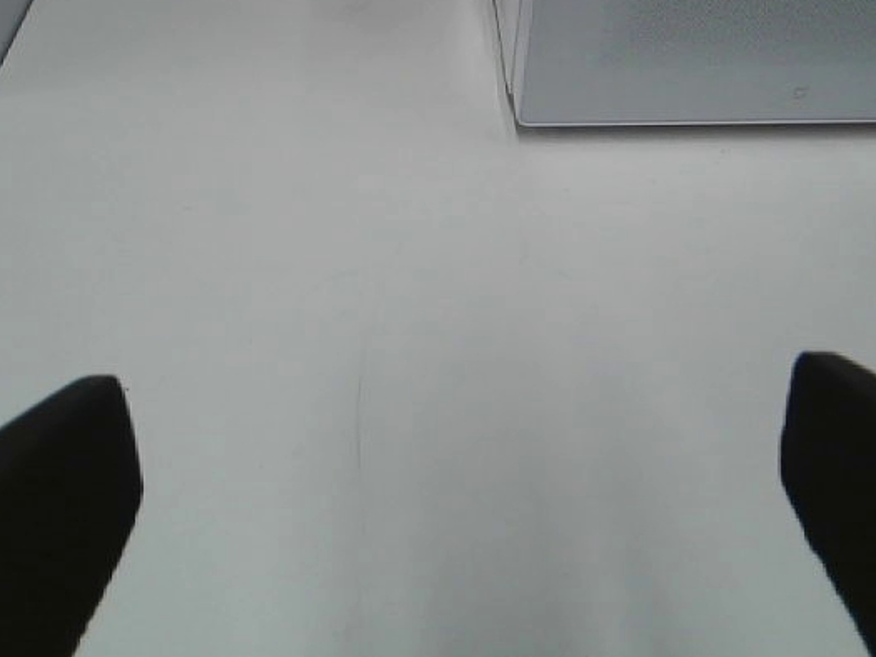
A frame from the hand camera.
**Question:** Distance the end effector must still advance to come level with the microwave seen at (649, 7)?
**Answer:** 0.396 metres

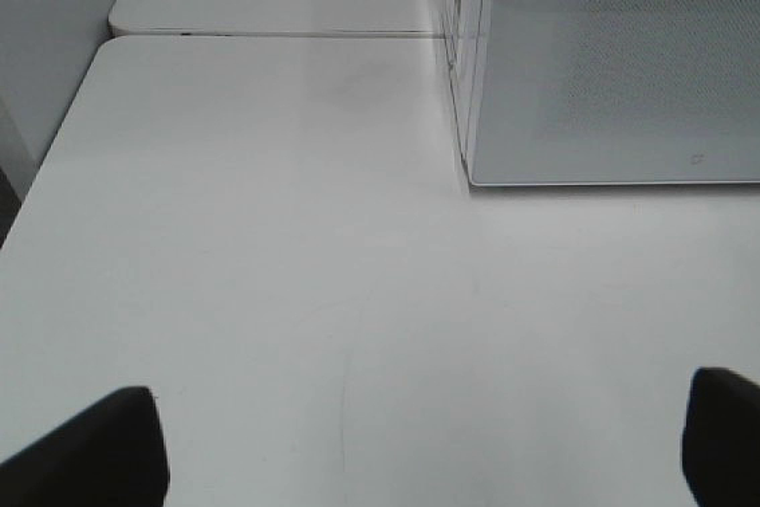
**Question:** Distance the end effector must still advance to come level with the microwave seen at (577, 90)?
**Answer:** 0.396 metres

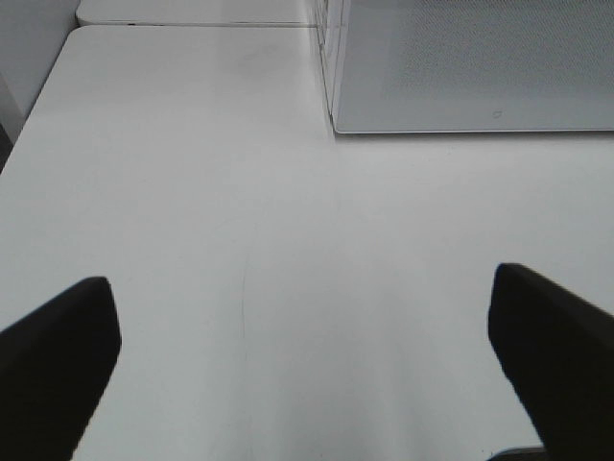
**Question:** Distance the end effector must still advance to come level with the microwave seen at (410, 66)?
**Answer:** 0.379 metres

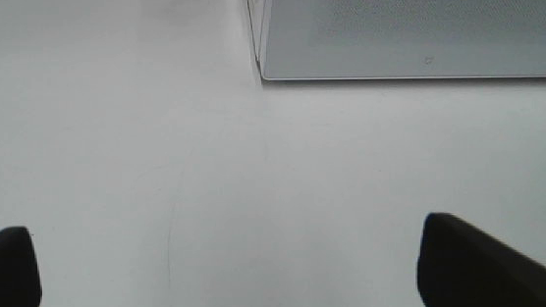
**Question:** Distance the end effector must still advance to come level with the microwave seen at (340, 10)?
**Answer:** 0.396 metres

